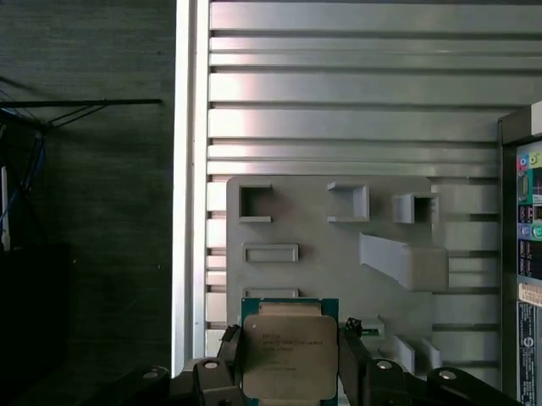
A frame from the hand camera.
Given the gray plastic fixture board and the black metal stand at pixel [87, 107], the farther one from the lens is the black metal stand.
